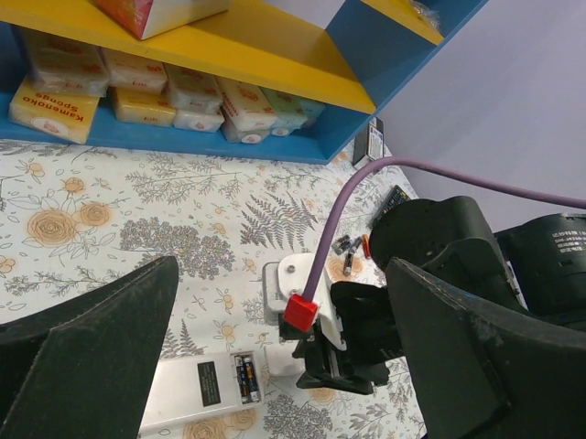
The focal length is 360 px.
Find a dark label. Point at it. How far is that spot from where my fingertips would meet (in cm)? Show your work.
Where the fingertips would meet: pixel (282, 266), depth ≈ 14.9 cm
Dark label: pixel (208, 379), depth ≈ 32.4 cm
Forward = object depth - fingertip depth = 32.4 - 14.9 = 17.5 cm
Right of the fingertips ≈ -6.9 cm
Down from the fingertips ≈ 12.4 cm
Distance = √(forward² + right² + down²) = √(17.5² + (-6.9)² + 12.4²) = 22.5 cm
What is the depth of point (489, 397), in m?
0.076
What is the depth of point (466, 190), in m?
0.795
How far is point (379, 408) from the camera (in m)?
0.437
